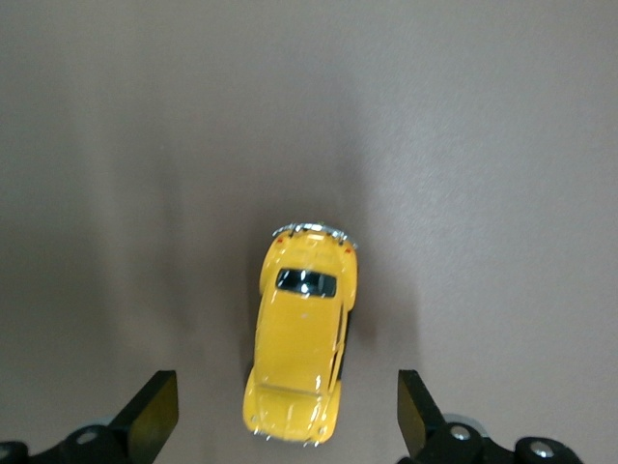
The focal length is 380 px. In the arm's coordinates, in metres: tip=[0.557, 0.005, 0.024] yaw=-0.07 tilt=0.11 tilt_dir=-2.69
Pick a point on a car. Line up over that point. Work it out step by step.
Car: at (302, 334)
Where the gripper would land: (288, 377)
Error right in the picture ≈ 0.007 m
Error up in the picture ≈ 0.024 m
Picture right, in the arm's axes = (cos(yaw), sin(yaw)) = (cos(-0.07), sin(-0.07)) = (0.998, -0.070)
Picture up, in the arm's axes = (-sin(yaw), cos(yaw)) = (0.070, 0.998)
Move = error right × picture right + error up × picture up = 0.007 × (0.998, -0.070) + 0.024 × (0.070, 0.998) = (0.009, 0.023) m
Goal = tip + move = (0.557, 0.005) + (0.009, 0.023) = (0.566, 0.028) m
Length of the move = √(0.009² + 0.023²) = 0.025 m
Already lined up (within 0.02 m)? 0.025 ≥ 0.02, so no
